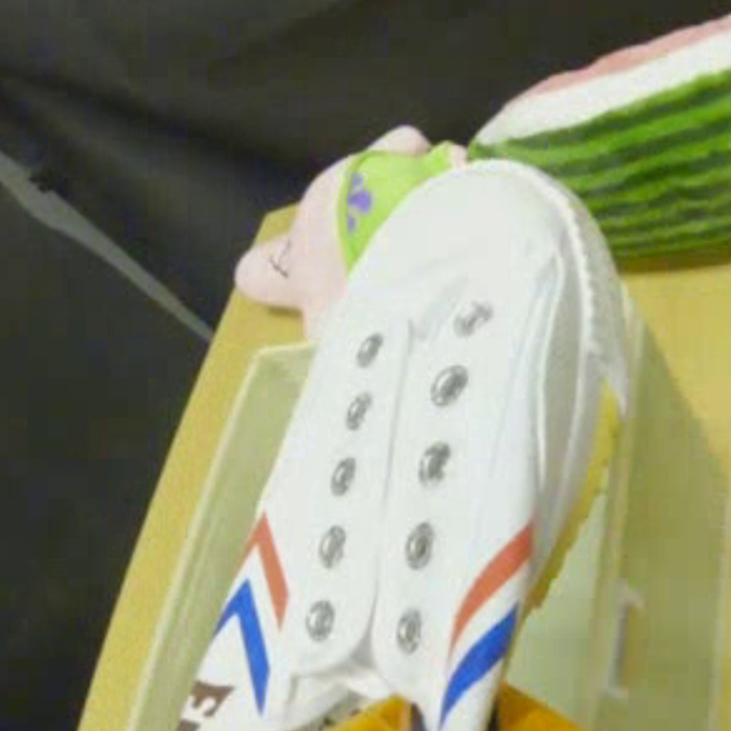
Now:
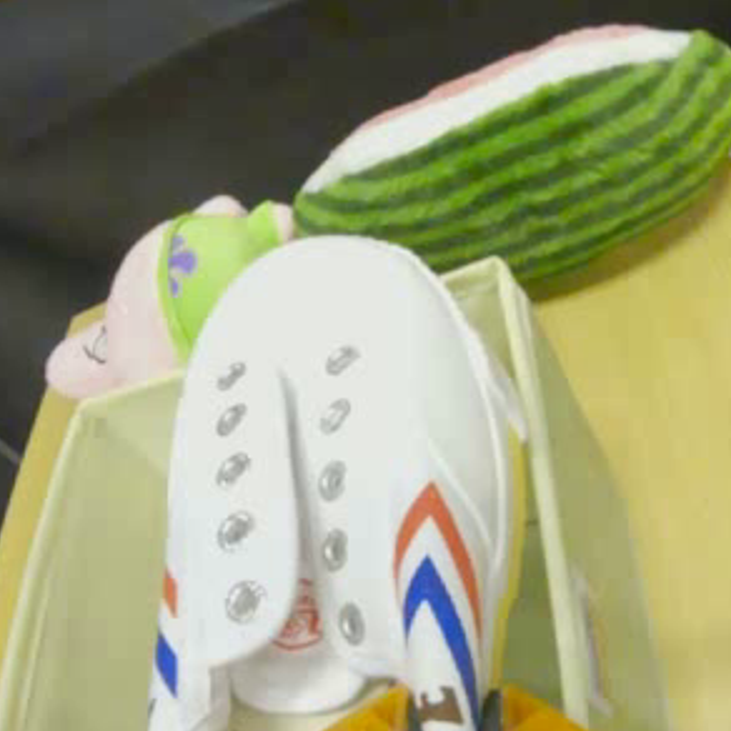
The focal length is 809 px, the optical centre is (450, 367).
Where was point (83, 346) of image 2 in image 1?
[270, 257]
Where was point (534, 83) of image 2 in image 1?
[693, 71]
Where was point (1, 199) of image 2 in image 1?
[202, 110]
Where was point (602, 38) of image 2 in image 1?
out of view
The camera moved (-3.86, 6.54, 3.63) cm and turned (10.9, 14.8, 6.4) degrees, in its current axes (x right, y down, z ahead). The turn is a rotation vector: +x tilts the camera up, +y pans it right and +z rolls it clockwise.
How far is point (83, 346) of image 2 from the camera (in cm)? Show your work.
Match in image 1: (270, 257)
Lens distortion: too large to triangulate
Depth ≈ 58.0 cm
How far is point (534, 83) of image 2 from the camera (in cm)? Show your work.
Match in image 1: (693, 71)
Lens distortion: too large to triangulate
Depth ≈ 41.4 cm
